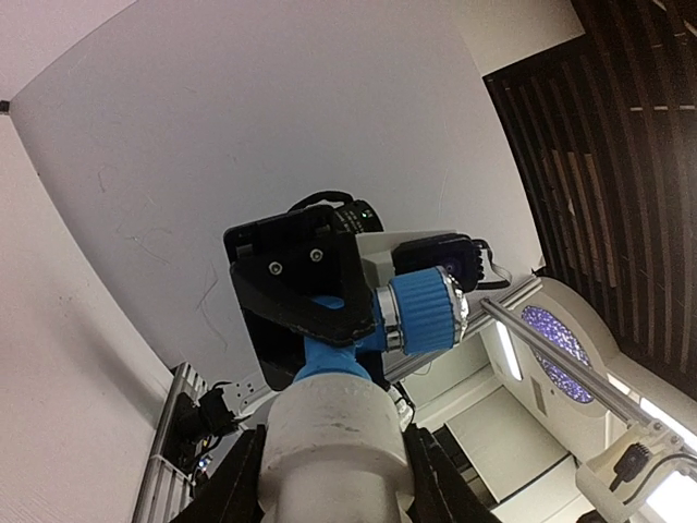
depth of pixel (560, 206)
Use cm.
230.7cm or so.
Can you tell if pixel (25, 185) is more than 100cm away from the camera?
no
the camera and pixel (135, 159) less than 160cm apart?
yes
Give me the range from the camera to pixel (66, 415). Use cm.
Roughly 40.3cm from the viewpoint.
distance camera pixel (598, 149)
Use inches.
I'd estimate 65.2in.
